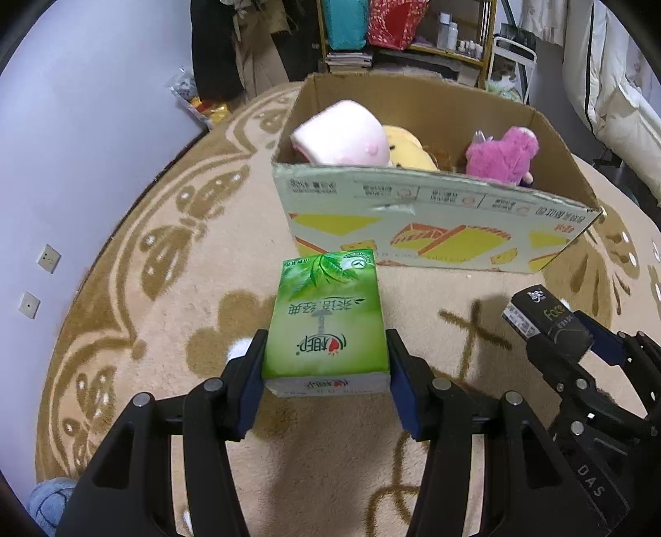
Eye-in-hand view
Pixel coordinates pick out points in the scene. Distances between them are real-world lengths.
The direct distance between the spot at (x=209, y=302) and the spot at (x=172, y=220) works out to 146 millimetres.
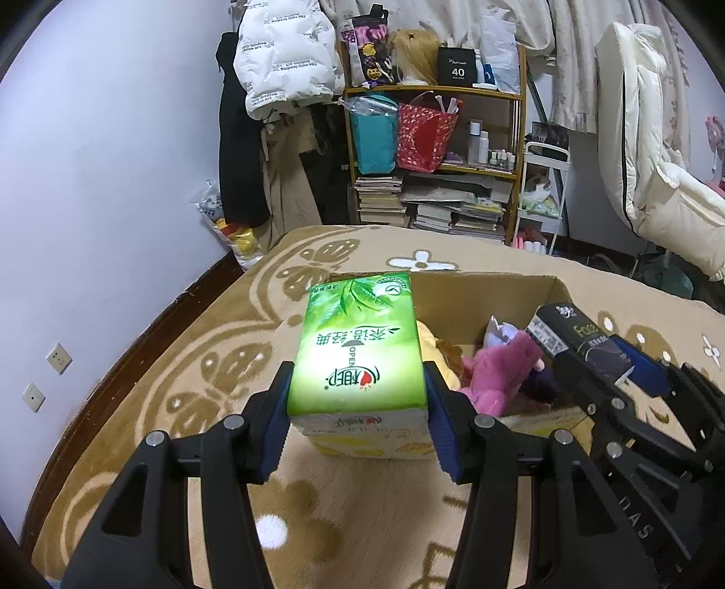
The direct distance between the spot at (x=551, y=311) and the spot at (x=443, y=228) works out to 1094 millimetres.
